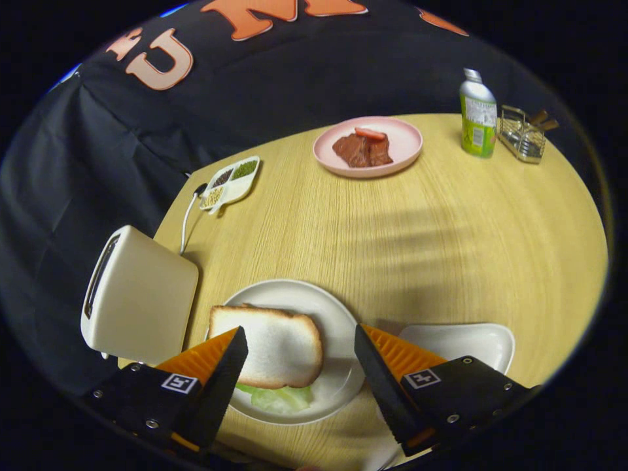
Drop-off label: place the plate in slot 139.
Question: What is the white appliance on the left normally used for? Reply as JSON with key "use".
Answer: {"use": "toasting bread"}

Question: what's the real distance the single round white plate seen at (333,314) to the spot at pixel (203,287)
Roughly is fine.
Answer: roughly 228 mm

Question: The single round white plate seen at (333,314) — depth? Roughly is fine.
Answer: roughly 206 mm

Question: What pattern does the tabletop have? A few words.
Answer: Light wood grain

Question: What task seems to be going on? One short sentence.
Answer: The gripper seems to be making a sandwich.

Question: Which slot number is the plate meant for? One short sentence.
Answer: The plate is meant for slot 139.

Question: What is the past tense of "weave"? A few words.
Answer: Wove

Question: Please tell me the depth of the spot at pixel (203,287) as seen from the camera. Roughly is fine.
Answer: roughly 311 mm

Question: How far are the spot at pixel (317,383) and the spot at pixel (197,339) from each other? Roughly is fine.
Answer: roughly 199 mm

